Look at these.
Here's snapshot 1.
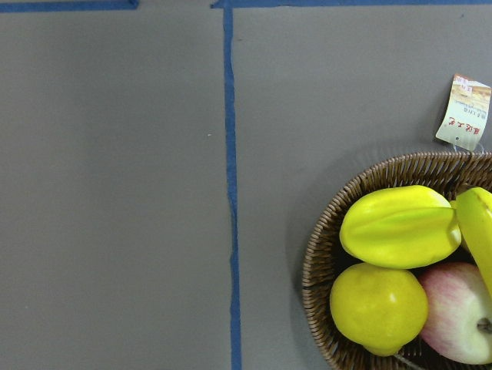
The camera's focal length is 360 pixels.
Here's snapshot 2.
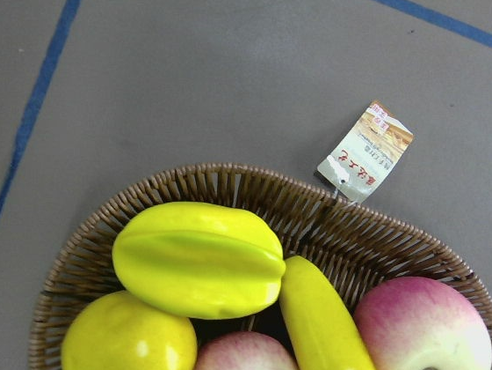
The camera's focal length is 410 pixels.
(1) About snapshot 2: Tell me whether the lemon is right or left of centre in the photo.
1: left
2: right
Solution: 1
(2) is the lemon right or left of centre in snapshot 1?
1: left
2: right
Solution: 2
